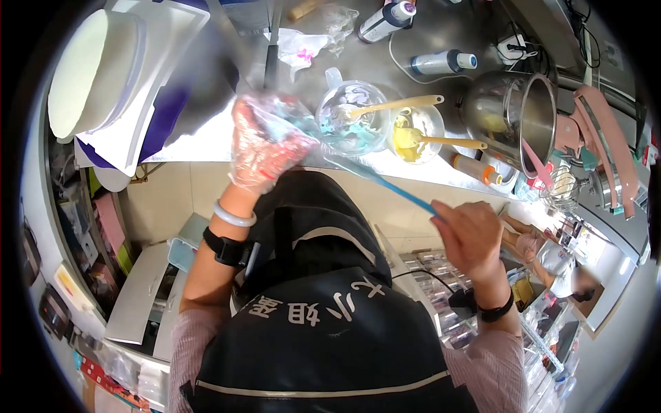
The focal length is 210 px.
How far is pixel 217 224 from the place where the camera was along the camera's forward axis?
0.249 m

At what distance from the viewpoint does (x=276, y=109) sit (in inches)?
8.26

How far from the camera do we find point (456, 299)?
0.287 metres

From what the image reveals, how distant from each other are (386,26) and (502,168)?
0.554 metres

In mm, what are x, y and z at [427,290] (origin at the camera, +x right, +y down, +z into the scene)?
(620, 573, 1392)

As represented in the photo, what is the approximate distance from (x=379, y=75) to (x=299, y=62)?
16.1 centimetres

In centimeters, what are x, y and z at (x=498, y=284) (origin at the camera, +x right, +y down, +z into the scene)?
(21.0, 9.7, 21.5)

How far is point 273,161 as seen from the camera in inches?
8.78

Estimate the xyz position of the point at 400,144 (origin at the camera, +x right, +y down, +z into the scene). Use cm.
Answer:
(11.6, -13.7, 40.1)

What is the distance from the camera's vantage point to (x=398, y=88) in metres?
0.371

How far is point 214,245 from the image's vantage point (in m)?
0.244

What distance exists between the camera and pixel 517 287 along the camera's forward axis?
1627 millimetres

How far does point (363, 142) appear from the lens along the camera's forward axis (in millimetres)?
366

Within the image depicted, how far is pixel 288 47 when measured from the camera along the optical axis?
253 millimetres
